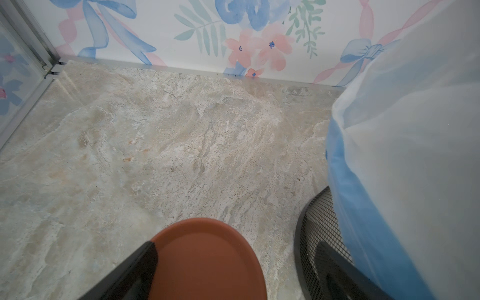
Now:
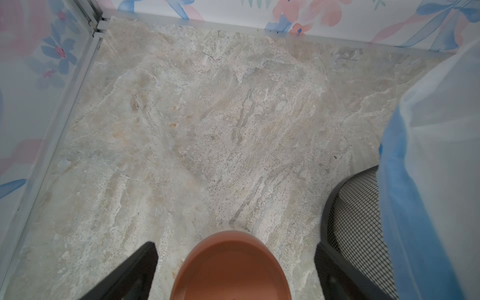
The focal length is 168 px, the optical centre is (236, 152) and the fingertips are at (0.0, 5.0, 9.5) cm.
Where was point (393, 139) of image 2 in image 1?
[333, 142]
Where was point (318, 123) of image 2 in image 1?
[278, 149]
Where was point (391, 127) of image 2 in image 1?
[330, 132]
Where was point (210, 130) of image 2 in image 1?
[170, 162]
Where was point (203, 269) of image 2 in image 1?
out of view
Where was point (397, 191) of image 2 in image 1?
[345, 188]
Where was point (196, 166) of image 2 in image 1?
[152, 203]
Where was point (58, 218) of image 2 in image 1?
out of view
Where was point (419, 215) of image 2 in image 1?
[366, 207]
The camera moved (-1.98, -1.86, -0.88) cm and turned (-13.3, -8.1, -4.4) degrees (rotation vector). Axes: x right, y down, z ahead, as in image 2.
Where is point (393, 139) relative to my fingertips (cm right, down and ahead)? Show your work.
Match in image 1: (333, 142)
Lens distortion: small
With the camera's turn undone = (333, 142) rotated by (13.3, 8.1, 4.4) degrees = (375, 108)
Shift in y = 108 - 139 = -31 px
Pixels from centre = 108 - 152 = -44 px
Depth = (focal length · move down - pixels from centre · move ahead) / shift = (168 · (-1.86) - (-44) · (-0.88)) / (-31) = (-312.48 - 38.72) / (-31) = -351.2 / (-31) = 11.3 cm
Right of the camera = (x - centre x) · depth / focal length = (393 - 236) · 11.3 / 168 = 10.6 cm
Down from the camera = (y - centre y) · depth / focal length = (139 - 152) · 11.3 / 168 = -0.9 cm
From the fingertips = (right, down, depth) - fingertips = (10.6, -0.9, 11.3) - (0.0, 5.0, 9.5) = (10.6, -5.9, 1.8) cm
Between the fingers? no
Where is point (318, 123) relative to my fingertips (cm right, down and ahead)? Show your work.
Match in image 1: (278, 149)
Lens distortion: small, but non-square pixels can throw off triangulation
Estimated depth ≈ 27.7 cm
Right of the camera ≈ 13.5 cm
Down from the camera ≈ -4.5 cm
From the fingertips = (right, down, depth) - fingertips = (13.5, -4.5, 27.7) - (0.0, 5.0, 9.5) = (13.5, -9.5, 18.2) cm
Between the fingers? no
